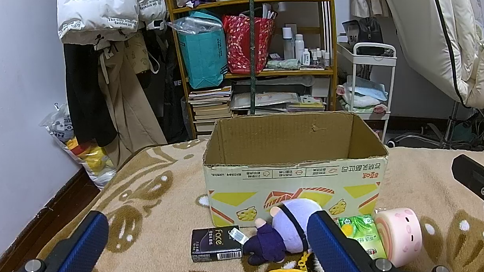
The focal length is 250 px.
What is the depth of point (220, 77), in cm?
101.9
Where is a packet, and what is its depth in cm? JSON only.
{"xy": [216, 244], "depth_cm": 28.7}
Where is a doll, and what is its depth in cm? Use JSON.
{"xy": [285, 230], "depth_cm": 25.9}
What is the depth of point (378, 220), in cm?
25.0
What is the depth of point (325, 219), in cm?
9.5
